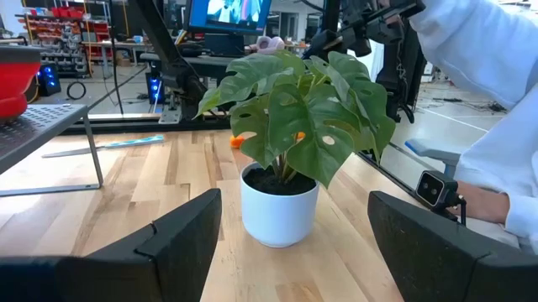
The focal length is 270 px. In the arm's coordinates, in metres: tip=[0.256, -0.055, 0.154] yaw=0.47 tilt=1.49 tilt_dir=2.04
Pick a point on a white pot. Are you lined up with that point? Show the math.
White pot: pixel (279, 215)
Where the gripper would land, going straight down: below the image
Gap right in the image ≈ 0.004 m
Gap up in the image ≈ 0.161 m
Image right, in the arm's axes = (cos(yaw), sin(yaw)) = (cos(0.47), sin(0.47)) = (0.892, 0.453)
Image up, in the arm's axes = (-sin(yaw), cos(yaw)) = (-0.453, 0.892)
Move = gap right × image right + gap up × image up = 0.004 × (0.892, 0.453) + 0.161 × (-0.453, 0.892) = (-0.069, 0.145) m
New position = tip + move = (0.256, -0.055) + (-0.069, 0.145) = (0.187, 0.090) m
Length of the move = √((-0.069)² + 0.145²) = 0.161 m
Lined up (within 0.02 m)? 0.161 ≥ 0.02, so no
